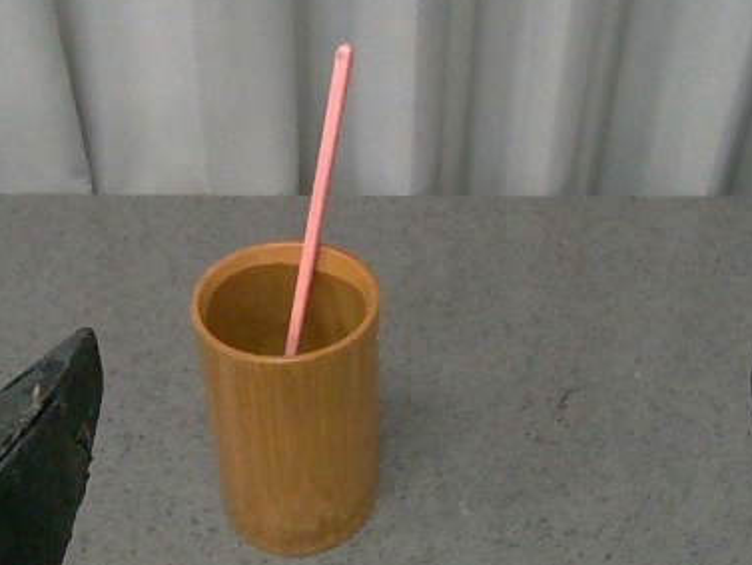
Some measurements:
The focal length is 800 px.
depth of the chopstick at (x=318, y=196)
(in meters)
0.369 meters

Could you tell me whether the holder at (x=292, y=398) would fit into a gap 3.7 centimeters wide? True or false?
false

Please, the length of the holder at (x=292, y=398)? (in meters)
0.147 meters

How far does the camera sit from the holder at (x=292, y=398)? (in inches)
12.7 inches

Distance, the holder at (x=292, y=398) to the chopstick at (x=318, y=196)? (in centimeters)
9.3 centimeters

